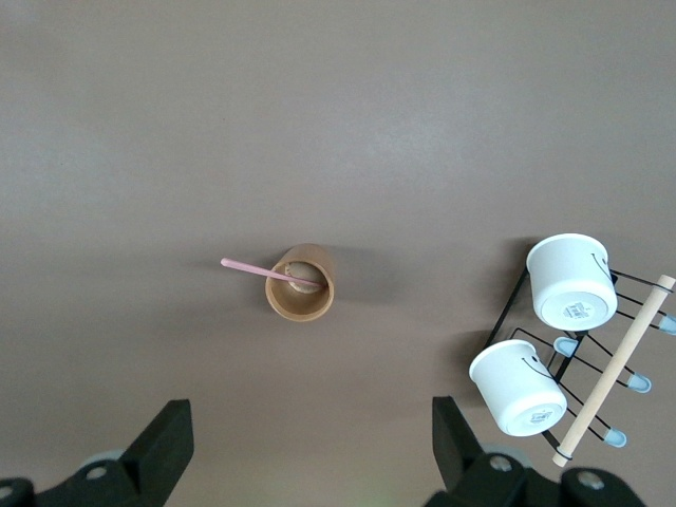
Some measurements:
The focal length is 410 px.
Is the gripper lined up with the pale-pink chopstick to within 3 cm? Write 1 for yes and 0 for no. 0
